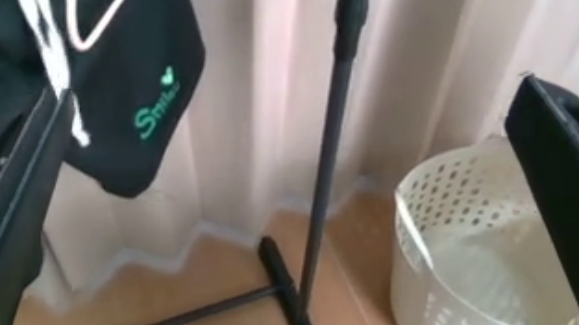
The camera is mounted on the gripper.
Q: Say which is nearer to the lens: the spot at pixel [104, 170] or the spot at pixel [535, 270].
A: The spot at pixel [104, 170].
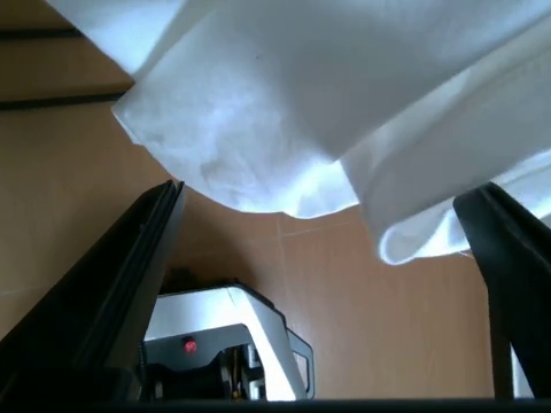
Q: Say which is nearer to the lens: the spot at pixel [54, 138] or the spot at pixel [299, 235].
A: The spot at pixel [54, 138].
